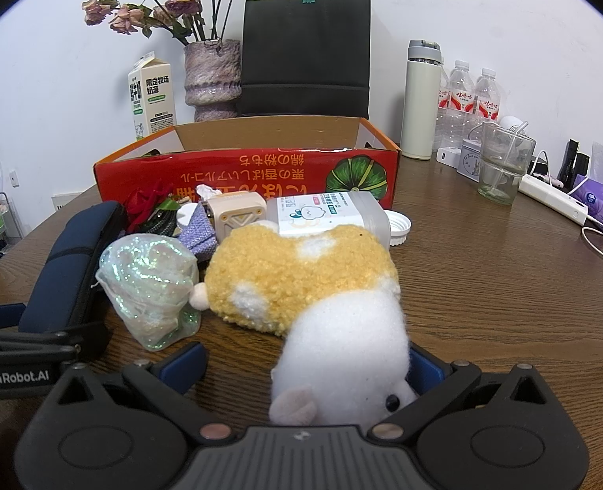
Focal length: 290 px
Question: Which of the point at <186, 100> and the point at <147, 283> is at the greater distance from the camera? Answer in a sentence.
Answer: Out of the point at <186, 100> and the point at <147, 283>, the one further from the camera is the point at <186, 100>.

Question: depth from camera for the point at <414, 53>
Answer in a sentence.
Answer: The distance from the camera to the point at <414, 53> is 40.9 cm.

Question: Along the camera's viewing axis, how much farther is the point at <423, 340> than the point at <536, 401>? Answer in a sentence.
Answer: The depth of the point at <423, 340> exceeds that of the point at <536, 401> by 10.2 cm.

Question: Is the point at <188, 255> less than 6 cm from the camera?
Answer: no

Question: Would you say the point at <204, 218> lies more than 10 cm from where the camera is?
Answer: yes

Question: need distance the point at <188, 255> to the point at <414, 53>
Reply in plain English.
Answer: Straight-line distance, the point at <188, 255> to the point at <414, 53>: 50.4 cm.

